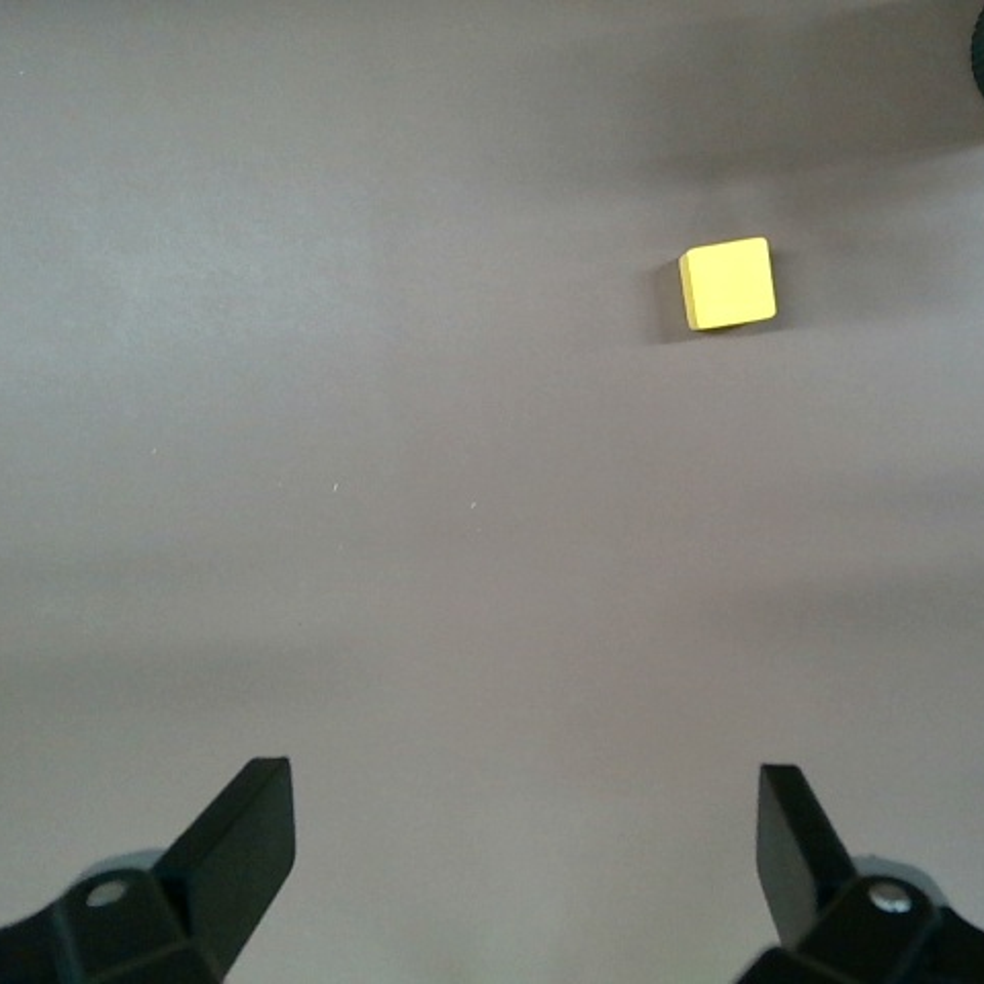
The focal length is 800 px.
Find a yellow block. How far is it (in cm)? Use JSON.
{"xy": [728, 275], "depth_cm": 49.0}
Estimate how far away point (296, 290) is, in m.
0.540
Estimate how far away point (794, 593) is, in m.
0.577
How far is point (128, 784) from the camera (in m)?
0.611
